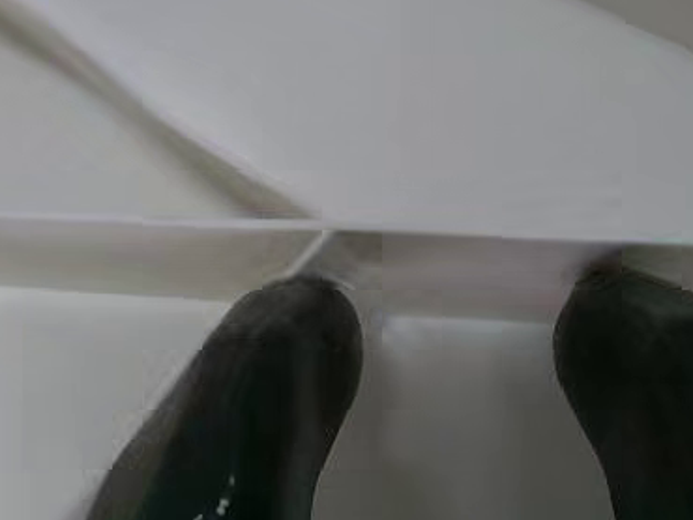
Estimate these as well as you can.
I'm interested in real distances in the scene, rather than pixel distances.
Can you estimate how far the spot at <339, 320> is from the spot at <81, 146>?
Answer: 6.6 cm.
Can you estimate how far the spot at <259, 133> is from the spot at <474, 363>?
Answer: 5.0 cm.
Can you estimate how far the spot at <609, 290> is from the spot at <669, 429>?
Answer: 2.2 cm.
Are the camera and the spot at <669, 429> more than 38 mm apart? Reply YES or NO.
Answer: YES.
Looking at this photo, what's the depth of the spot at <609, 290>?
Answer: 8.5 cm.
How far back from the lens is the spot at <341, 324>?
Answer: 9.0 cm.
